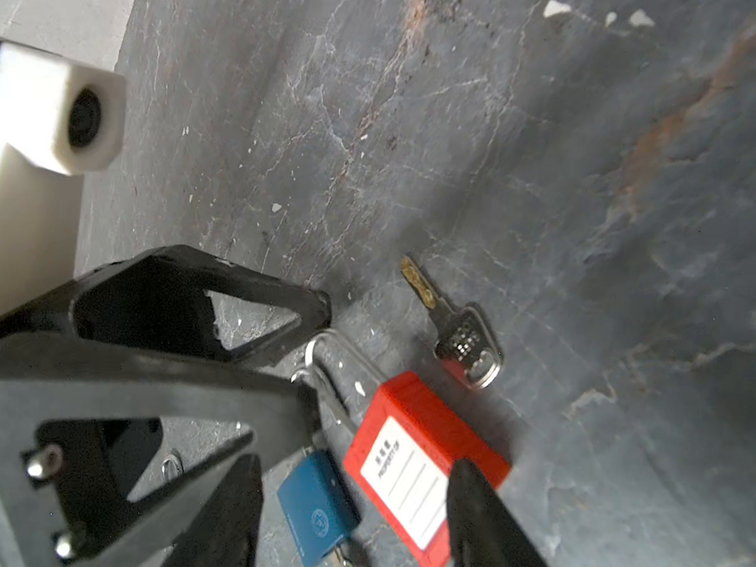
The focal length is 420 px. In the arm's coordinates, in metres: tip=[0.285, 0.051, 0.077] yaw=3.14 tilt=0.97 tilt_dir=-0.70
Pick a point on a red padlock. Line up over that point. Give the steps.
Red padlock: at (424, 458)
Going straight down, the gripper lands at: (350, 475)
Offset right in the picture: about -0.016 m (as if seen from straight overhead; perspective puts the point's pixel right of the landing spot)
Offset up in the picture: about -0.013 m (as if seen from straight overhead; perspective puts the point's pixel above the landing spot)
Picture right, in the arm's axes = (cos(yaw), sin(yaw)) = (cos(3.14), sin(3.14)) = (-1.000, 0.002)
Picture up, in the arm's axes = (-sin(yaw), cos(yaw)) = (-0.002, -1.000)
Move = offset right * picture right + offset up * picture up = -0.016 * (-1.000, 0.002) + (-0.013) * (-0.002, -1.000) = (0.016, 0.013) m
Goal = tip + move = (0.285, 0.051) + (0.016, 0.013) = (0.301, 0.064) m
Length of the move = sqrt(0.016^2 + 0.013^2) = 0.021 m
Already lined up (within 0.02 m)? 0.021 >= 0.02, so no
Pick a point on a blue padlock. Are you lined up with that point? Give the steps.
Blue padlock: at (317, 503)
Going straight down, the gripper lands at: (350, 475)
Offset right in the picture: about -0.082 m
Offset up in the picture: about -0.051 m
Picture right, in the arm's axes = (cos(yaw), sin(yaw)) = (cos(3.14), sin(3.14)) = (-1.000, 0.002)
Picture up, in the arm's axes = (-sin(yaw), cos(yaw)) = (-0.002, -1.000)
Move = offset right * picture right + offset up * picture up = -0.082 * (-1.000, 0.002) + (-0.051) * (-0.002, -1.000) = (0.082, 0.051) m
Goal = tip + move = (0.285, 0.051) + (0.082, 0.051) = (0.367, 0.102) m
Length of the move = sqrt(0.082^2 + 0.051^2) = 0.097 m
Lined up (within 0.02 m)? 0.097 >= 0.02, so no
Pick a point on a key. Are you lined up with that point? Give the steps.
Key: at (457, 327)
Going straight down, the gripper lands at: (350, 475)
Offset right in the picture: about -0.015 m (as if seen from straight overhead; perspective puts the point's pixel right of the landing spot)
Offset up in the picture: about 0.024 m
Picture right, in the arm's axes = (cos(yaw), sin(yaw)) = (cos(3.14), sin(3.14)) = (-1.000, 0.002)
Picture up, in the arm's axes = (-sin(yaw), cos(yaw)) = (-0.002, -1.000)
Move = offset right * picture right + offset up * picture up = -0.015 * (-1.000, 0.002) + 0.024 * (-0.002, -1.000) = (0.015, -0.024) m
Goal = tip + move = (0.285, 0.051) + (0.015, -0.024) = (0.300, 0.027) m
Length of the move = sqrt(0.015^2 + (-0.024)^2) = 0.028 m
Lined up (within 0.02 m)? 0.028 >= 0.02, so no
